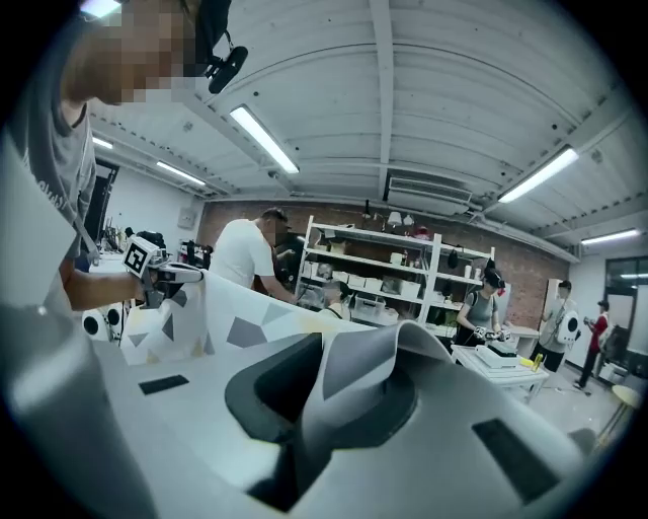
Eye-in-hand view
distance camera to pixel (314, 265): 250 cm
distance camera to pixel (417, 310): 241 cm
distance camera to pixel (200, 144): 188 cm
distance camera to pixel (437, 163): 160 cm
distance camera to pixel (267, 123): 151 cm
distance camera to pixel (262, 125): 121 cm
